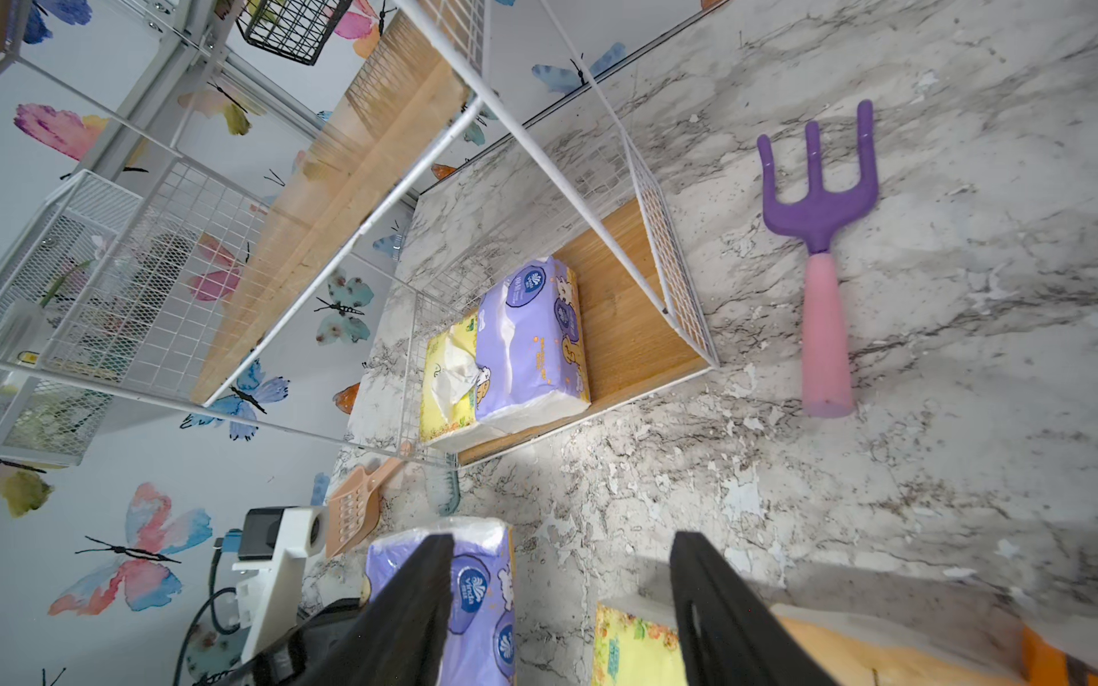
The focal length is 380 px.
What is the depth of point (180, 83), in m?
0.579
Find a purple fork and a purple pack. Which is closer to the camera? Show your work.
Purple fork: at (810, 220), depth ≈ 28.2 cm
Purple pack: at (532, 384), depth ≈ 31.4 cm
Compare the depths: 28.2 < 31.4
Answer: purple fork
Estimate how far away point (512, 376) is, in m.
0.331
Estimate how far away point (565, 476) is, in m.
0.349
